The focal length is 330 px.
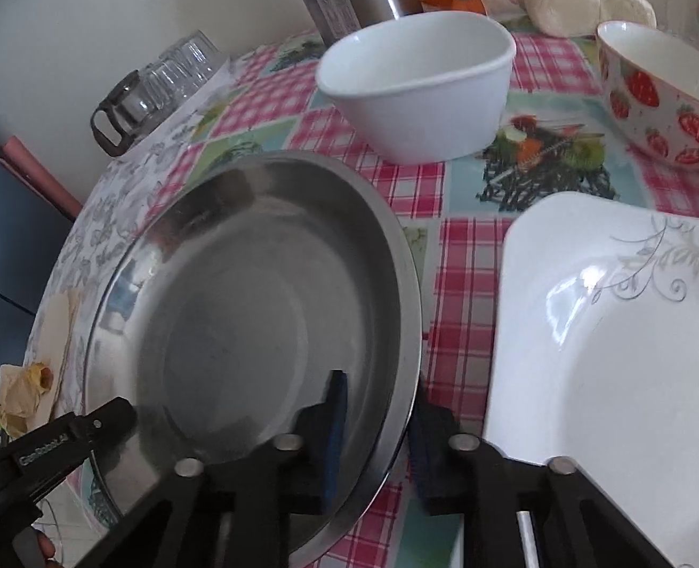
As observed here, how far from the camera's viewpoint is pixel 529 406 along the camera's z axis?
0.093 meters

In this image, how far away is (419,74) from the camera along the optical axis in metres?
0.195

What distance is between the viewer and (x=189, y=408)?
0.160 m

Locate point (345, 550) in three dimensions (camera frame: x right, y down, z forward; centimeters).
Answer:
(-0.4, 10.9, 10.2)

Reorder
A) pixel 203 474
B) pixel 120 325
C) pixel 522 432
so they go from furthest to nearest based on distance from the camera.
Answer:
pixel 120 325, pixel 522 432, pixel 203 474

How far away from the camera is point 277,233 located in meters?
0.187

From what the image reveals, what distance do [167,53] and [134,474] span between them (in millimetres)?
595

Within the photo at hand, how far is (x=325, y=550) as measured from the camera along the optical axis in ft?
0.261

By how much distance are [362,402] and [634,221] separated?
0.139 meters

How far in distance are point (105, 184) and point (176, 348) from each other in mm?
465

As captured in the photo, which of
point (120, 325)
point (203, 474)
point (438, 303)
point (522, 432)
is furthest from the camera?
point (120, 325)

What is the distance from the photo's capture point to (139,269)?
20.7cm

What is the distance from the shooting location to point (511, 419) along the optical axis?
8.9 cm

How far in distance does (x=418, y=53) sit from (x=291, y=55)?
0.263 metres

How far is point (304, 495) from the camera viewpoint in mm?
63

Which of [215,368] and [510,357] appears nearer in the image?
[510,357]

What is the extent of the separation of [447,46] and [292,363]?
215mm

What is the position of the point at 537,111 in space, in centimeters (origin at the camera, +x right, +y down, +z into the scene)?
(12.2, -11.7, 17.0)

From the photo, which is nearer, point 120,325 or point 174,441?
point 174,441

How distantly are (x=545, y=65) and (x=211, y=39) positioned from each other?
58.1 centimetres

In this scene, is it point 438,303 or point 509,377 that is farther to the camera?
point 438,303

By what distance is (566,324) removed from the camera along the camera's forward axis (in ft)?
0.340

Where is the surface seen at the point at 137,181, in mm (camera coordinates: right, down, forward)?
(-282, -136, 354)
